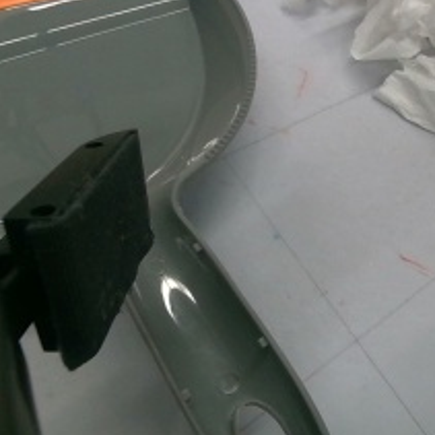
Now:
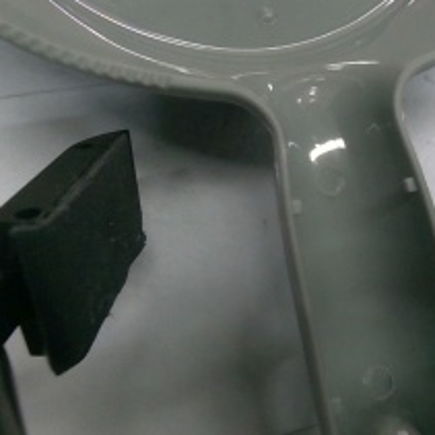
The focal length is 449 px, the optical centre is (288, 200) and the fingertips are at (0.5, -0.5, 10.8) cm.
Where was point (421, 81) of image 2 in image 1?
[218, 185]
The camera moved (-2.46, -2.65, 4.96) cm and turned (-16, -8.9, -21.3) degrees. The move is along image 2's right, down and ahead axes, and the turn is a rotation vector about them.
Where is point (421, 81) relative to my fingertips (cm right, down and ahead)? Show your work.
Match in image 1: (218, 185)
Lens distortion: small
With the camera's turn undone = (218, 185) rotated by (16, 8.9, 21.3) degrees = (320, 45)
Parallax in x = 320 - 421 = -101 px
Pixels from centre = 320 - 288 = 32 px
Depth = (focal length * move right - pixels from centre * move ahead) / parallax = (449 * (-2.46) - 32 * 4.96) / (-101) = (-1104.54 - 158.72) / (-101) = -1263.26 / (-101) = 12.5 cm
Right of the camera = (x - centre x) * depth / focal length = (421 - 288) * 12.5 / 449 = 3.7 cm
Down from the camera = (y - centre y) * depth / focal length = (81 - 200) * 12.5 / 449 = -3.3 cm
From the fingertips = (right, down, depth) - fingertips = (3.7, -3.3, 12.5) - (0.5, -0.5, 10.8) = (3.2, -2.8, 1.7) cm
Would the fingertips close on that exact spot? no
